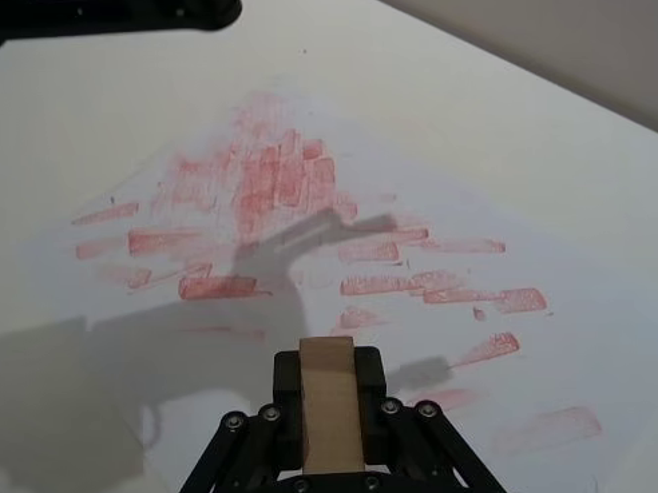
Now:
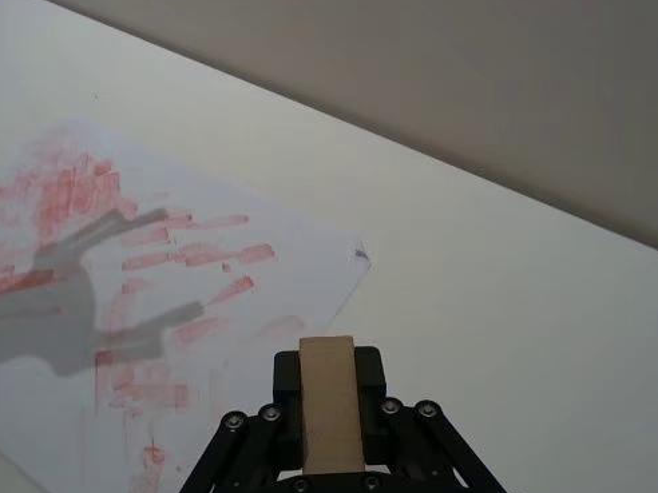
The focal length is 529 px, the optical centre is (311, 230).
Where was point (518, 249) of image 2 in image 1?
out of view
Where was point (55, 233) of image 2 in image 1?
[258, 229]
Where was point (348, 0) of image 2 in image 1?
out of view
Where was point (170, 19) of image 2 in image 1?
out of view
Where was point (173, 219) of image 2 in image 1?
[403, 233]
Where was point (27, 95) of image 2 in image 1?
[226, 49]
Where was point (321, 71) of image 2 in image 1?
[617, 49]
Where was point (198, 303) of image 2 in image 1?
[442, 361]
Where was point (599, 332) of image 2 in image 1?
out of view
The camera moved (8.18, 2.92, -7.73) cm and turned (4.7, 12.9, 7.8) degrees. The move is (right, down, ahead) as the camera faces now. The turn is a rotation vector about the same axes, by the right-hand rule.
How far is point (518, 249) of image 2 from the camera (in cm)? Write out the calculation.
In image 1: out of view, so can't triangulate
Estimated depth ≈ 33.2 cm
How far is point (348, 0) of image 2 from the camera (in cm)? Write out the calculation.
In image 1: out of view, so can't triangulate
Estimated depth ≈ 35.5 cm
